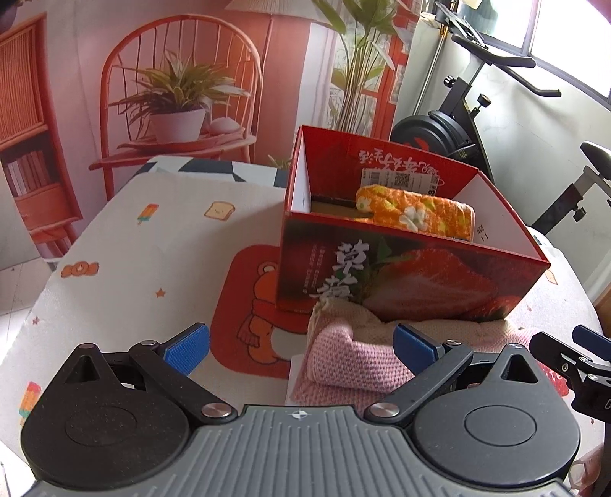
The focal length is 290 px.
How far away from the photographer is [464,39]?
22.31 inches

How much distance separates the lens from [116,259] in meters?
0.321

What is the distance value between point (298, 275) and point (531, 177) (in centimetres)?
121.4

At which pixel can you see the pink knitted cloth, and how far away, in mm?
(344, 363), 200 mm

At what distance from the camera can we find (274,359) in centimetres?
26.5

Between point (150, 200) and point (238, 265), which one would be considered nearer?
point (238, 265)

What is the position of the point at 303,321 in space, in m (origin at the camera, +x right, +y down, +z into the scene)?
(0.003, 0.067, 0.301)

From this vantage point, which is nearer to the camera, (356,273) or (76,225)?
(356,273)

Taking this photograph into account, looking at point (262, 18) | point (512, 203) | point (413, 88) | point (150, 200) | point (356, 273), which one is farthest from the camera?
point (413, 88)

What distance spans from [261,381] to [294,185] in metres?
0.187

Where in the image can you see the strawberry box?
(404, 274)

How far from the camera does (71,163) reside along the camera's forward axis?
20.48 inches

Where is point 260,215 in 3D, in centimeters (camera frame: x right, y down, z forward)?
(-6.0, -6.5, 42.4)

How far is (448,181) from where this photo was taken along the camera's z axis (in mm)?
413

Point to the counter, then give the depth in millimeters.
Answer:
[153, 237], 360 millimeters

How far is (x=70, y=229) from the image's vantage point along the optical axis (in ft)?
2.048

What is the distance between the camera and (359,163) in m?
0.410

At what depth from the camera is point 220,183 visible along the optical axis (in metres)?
0.479

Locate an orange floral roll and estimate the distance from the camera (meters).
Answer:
(415,214), 0.345 meters

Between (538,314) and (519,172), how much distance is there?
93.3cm

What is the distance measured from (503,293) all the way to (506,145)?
3.659 feet
